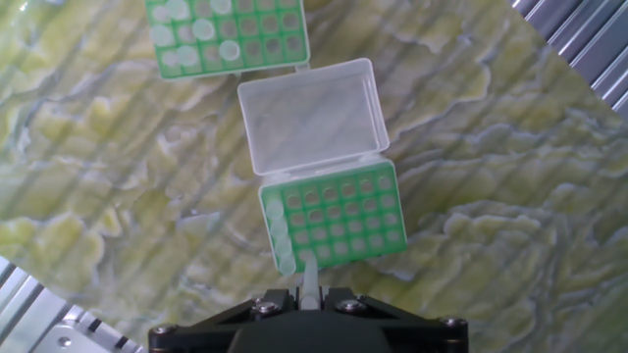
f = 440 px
**Question:** Camera distance of the spot at x=385, y=72 (centimetres)?
**Answer:** The scene depth at the spot at x=385, y=72 is 50.2 cm.

**Question:** Estimate depth: the spot at x=560, y=102. In centimetres, please.
**Answer:** The spot at x=560, y=102 sits 52.4 cm from the camera.

**Question:** What's the camera's distance to the spot at x=466, y=114 (centimetres)?
**Answer:** From the viewpoint of this photo, the spot at x=466, y=114 is 51.9 cm away.

